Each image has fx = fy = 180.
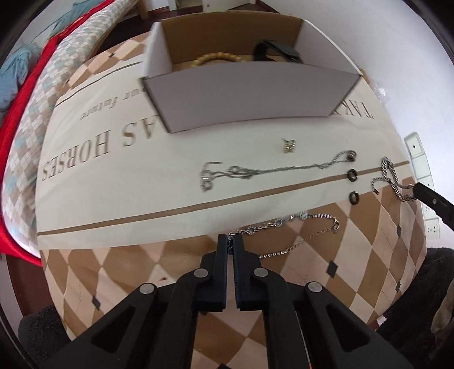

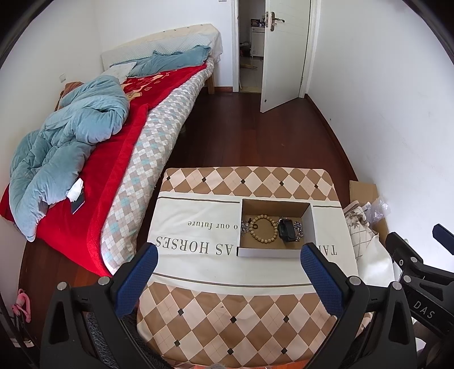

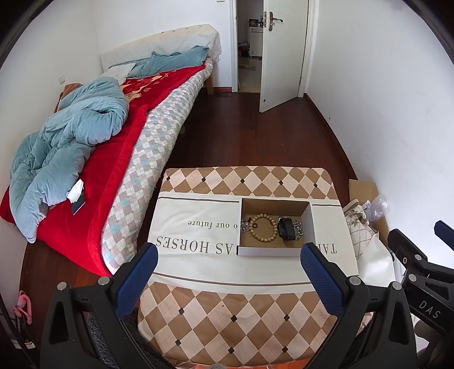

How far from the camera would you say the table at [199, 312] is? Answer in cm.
About 32.0 centimetres from the camera.

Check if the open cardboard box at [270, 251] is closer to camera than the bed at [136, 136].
yep

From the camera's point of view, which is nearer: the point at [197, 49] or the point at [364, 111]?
That would be the point at [364, 111].

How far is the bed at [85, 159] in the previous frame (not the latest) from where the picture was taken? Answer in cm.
Depth: 55.5 centimetres.

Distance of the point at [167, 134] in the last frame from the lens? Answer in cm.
Roughly 71.8 centimetres.

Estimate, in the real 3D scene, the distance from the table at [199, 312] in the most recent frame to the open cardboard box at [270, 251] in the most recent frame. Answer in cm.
Around 21.4 centimetres, point to point.

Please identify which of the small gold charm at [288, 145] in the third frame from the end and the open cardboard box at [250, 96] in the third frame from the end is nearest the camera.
The open cardboard box is closer.

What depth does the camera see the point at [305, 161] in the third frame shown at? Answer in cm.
121.3 centimetres.

